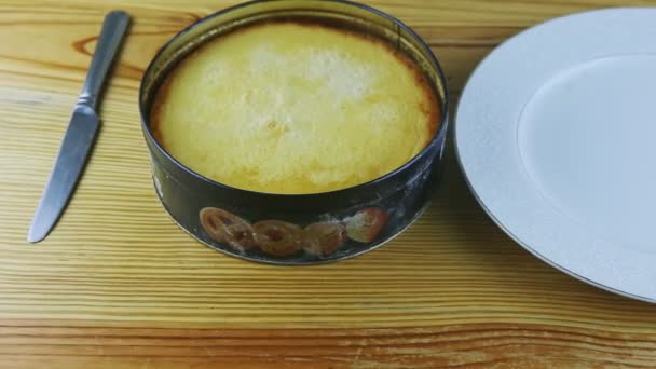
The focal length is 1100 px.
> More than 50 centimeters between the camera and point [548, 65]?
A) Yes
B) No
A) Yes
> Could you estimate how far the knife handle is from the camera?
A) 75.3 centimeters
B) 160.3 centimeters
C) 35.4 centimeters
A) 75.3 centimeters
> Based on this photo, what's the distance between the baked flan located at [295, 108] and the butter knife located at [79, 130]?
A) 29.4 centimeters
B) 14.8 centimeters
B) 14.8 centimeters
